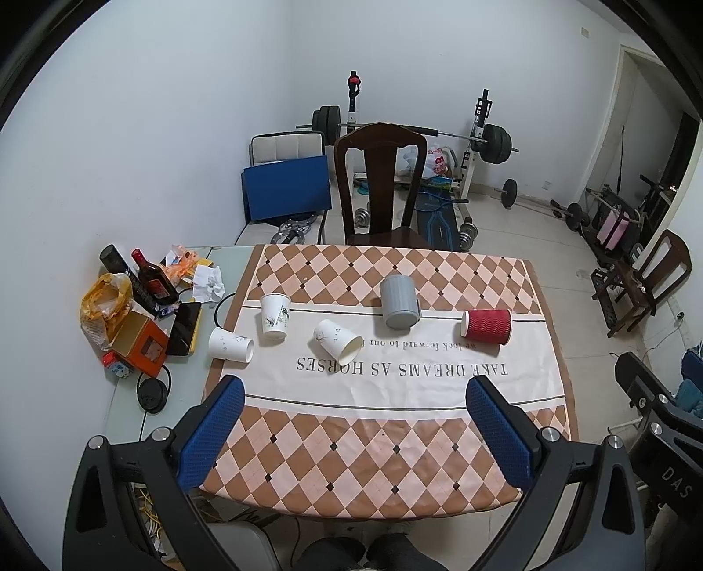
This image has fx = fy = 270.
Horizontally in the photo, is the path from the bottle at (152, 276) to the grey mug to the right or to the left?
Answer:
Right.
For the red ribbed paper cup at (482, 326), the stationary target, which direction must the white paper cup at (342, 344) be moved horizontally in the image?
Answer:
Right.
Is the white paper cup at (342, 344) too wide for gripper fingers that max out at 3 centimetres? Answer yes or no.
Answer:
Yes.
